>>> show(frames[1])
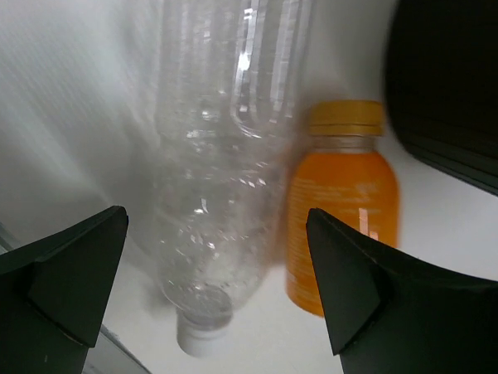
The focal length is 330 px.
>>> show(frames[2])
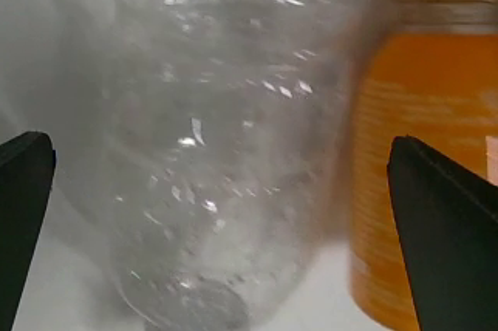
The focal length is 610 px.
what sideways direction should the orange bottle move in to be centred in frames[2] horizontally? left
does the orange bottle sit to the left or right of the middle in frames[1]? right
